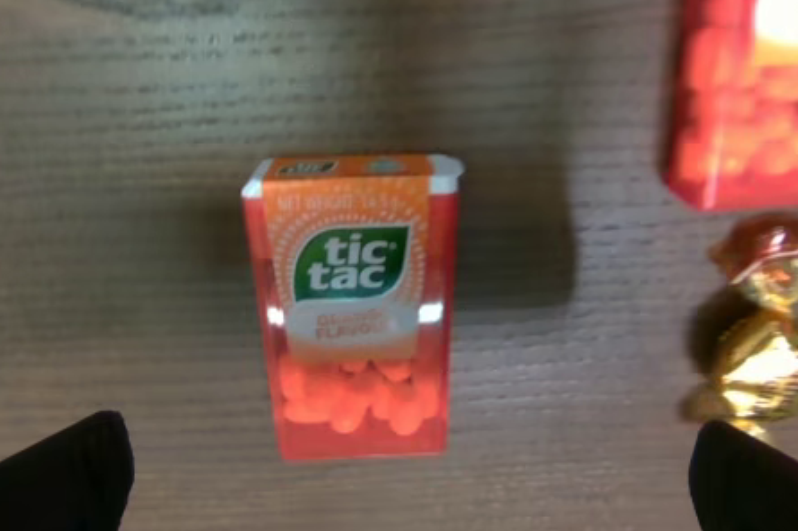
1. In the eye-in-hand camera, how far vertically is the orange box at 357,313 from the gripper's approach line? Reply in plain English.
Moving 1.4 cm up aligns it.
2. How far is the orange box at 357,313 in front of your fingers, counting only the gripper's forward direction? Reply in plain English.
2.0 cm ahead.
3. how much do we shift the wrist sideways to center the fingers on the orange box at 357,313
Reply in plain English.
Around 0.9 cm left.
